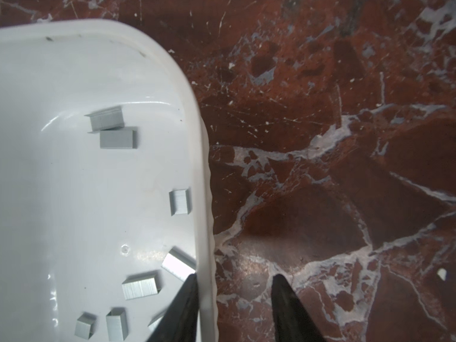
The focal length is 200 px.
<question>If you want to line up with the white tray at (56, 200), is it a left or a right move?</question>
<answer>That's left.</answer>
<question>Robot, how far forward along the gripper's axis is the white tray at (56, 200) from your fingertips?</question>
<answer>Looks like 0.073 m.</answer>
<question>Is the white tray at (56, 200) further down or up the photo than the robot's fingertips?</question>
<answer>The white tray at (56, 200) is further up in the photo.</answer>
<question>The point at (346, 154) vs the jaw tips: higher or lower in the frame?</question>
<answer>In the frame, the point at (346, 154) appears higher than the jaw tips.</answer>
